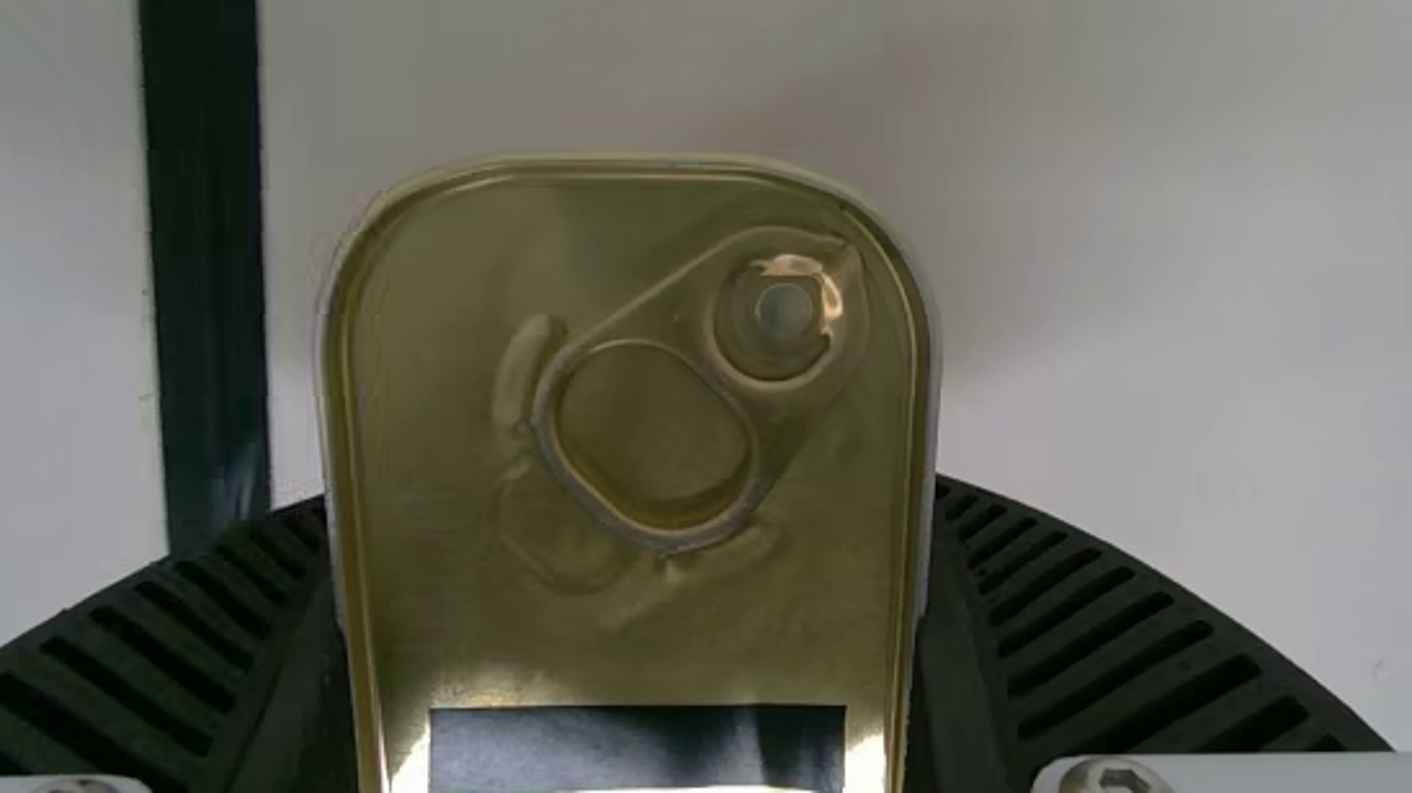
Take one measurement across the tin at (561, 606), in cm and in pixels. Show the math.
Actual size ≈ 5.3 cm
Edge pixels: (341, 606), (921, 606)
Size in the image = 921 - 341 = 580 px
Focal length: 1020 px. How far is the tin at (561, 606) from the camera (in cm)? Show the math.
Depth = focal length · actual size / size in the image = 1020 · 5.3 / 580 = 9.3 cm
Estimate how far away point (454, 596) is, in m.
0.092
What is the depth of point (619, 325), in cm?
8.8
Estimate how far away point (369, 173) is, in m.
0.158
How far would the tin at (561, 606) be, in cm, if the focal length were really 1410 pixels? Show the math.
Depth = focal length · actual size / size in the image = 1410 · 5.3 / 580 = 12.9 cm
